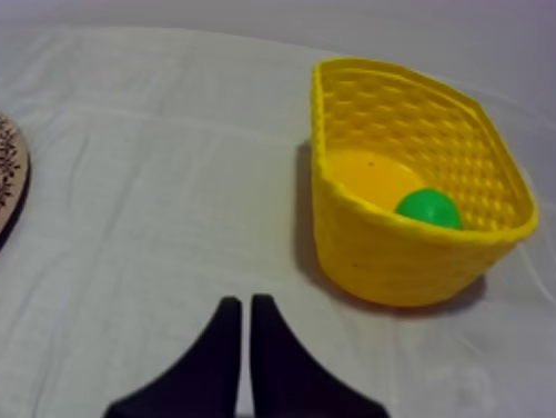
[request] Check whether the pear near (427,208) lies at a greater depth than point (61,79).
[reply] No
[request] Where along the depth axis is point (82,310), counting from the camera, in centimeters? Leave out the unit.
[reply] 26.7
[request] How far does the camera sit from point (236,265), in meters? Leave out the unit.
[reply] 0.323
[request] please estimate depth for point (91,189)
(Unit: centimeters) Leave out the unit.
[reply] 34.5
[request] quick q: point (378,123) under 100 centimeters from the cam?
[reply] Yes
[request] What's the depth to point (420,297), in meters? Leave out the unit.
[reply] 0.301
